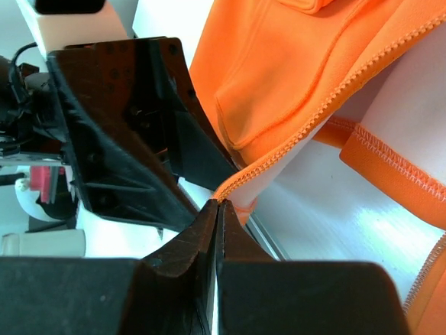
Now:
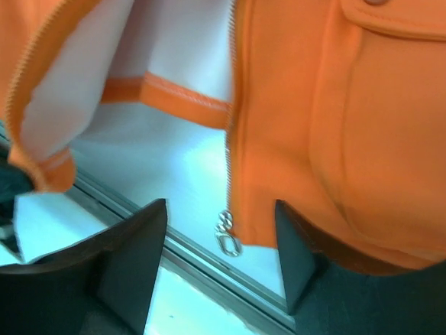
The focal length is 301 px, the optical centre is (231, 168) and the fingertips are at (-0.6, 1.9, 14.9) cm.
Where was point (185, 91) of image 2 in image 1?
[407, 166]
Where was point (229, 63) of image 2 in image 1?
out of view
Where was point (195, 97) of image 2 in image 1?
[421, 178]
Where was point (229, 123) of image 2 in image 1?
out of view
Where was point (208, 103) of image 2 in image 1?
[437, 192]
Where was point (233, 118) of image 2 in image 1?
out of view
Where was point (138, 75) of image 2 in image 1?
[350, 120]
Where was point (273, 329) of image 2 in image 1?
out of view
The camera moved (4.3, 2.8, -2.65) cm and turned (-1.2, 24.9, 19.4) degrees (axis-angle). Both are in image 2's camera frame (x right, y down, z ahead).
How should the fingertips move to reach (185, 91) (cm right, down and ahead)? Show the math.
In image 1: (407, 166)
Lens distortion: small
With the camera's turn undone = (407, 166) rotated by (1.2, -24.9, -19.4) degrees = (252, 130)
Shift in x = 252 - 185 = 67 px
Pixels from centre = 252 - 231 = 21 px
Depth = (focal length * move right - pixels from centre * move ahead) / shift = (301 * 4.3 - 21 * (-2.65)) / 67 = (1294.3 - (-55.65)) / 67 = 1349.95 / 67 = 20.1 cm
Right of the camera = (x - centre x) * depth / focal length = (185 - 231) * 20.1 / 301 = -3.1 cm
Down from the camera = (y - centre y) * depth / focal length = (91 - 168) * 20.1 / 301 = -5.1 cm
From the fingertips = (right, down, depth) - fingertips = (-3.1, -5.1, 20.1) - (-0.6, 1.9, 14.9) = (-2.5, -7.0, 5.2) cm
Between the fingers? no
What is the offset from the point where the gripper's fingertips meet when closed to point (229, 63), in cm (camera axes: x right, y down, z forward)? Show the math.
In image 1: out of view, so can't triangulate
Depth: about 19.4 cm
Right of the camera = (x - centre x) * depth / focal length = (229 - 231) * 19.4 / 301 = -0.1 cm
Down from the camera = (y - centre y) * depth / focal length = (63 - 168) * 19.4 / 301 = -6.8 cm
From the fingertips = (right, down, depth) - fingertips = (-0.1, -6.8, 19.4) - (-0.6, 1.9, 14.9) = (0.5, -8.7, 4.5) cm
Between the fingers? no
